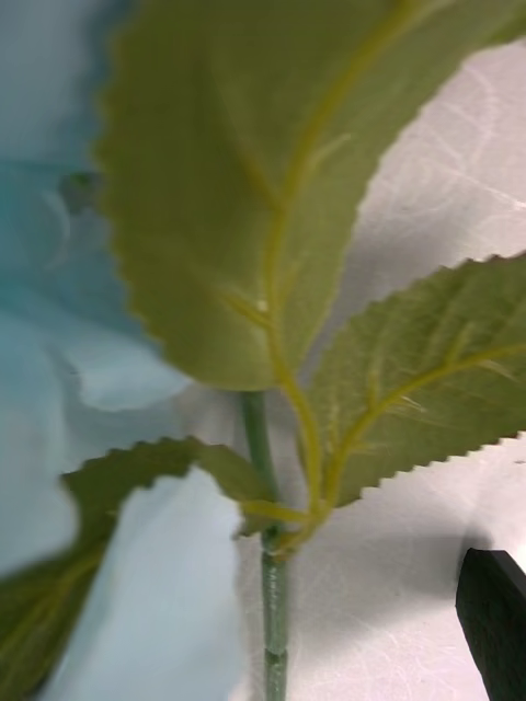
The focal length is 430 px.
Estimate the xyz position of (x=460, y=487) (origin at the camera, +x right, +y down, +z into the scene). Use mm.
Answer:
(44, 29, 92)

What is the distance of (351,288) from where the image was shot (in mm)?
74

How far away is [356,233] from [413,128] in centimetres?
1.9

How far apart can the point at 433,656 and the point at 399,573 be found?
2.9cm

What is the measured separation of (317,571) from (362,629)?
22 millimetres

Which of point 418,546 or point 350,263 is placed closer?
point 350,263

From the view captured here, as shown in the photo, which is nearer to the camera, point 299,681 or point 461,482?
point 461,482

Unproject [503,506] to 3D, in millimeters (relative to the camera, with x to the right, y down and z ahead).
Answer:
(54, 34, 93)

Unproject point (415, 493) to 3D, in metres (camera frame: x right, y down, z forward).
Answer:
(0.034, 0.031, 0.092)

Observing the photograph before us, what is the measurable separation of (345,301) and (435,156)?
2.8 centimetres

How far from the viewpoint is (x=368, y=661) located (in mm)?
109

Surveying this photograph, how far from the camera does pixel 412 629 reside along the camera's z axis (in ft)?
0.345

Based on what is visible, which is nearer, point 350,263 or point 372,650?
point 350,263

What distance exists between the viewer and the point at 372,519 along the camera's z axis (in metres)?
0.095

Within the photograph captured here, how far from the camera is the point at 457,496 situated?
0.092 m

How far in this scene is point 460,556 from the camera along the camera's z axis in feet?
0.321

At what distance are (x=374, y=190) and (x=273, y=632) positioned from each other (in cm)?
10.5

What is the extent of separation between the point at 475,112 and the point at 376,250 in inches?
1.03

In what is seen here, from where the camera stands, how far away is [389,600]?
0.102 metres

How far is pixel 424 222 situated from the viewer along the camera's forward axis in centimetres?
7.5

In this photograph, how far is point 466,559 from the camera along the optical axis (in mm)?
97
